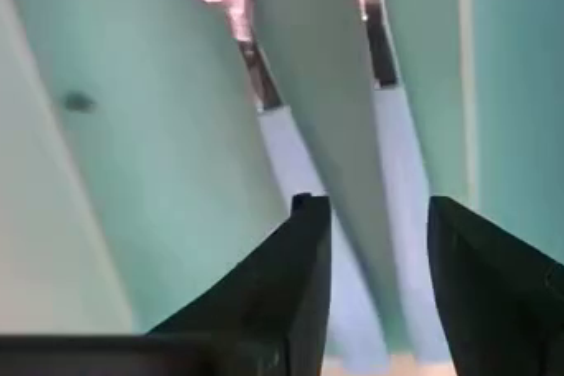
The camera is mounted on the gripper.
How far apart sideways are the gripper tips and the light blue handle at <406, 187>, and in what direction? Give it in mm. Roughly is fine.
The left/right displacement of the light blue handle at <406, 187> relative to the tool tip is 8 mm to the right.
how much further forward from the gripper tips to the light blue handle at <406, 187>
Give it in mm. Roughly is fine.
Projected onto the approach axis, the distance from the fingertips to the light blue handle at <406, 187> comes to 38 mm.
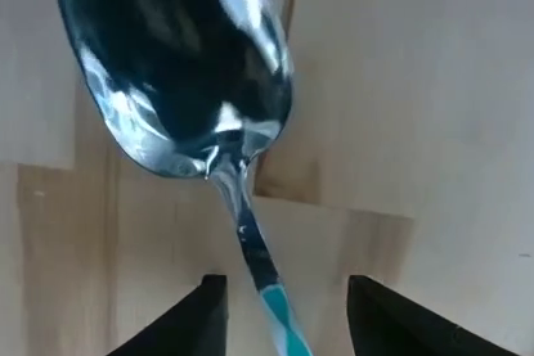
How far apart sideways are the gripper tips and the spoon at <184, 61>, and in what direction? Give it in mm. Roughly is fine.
The left/right displacement of the spoon at <184, 61> relative to the tool tip is 26 mm to the left.
